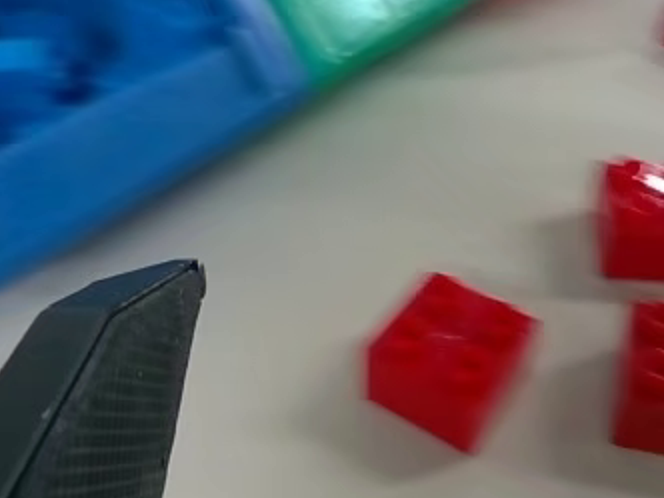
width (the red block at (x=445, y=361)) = 3.0 cm
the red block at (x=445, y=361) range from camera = 17.9 cm
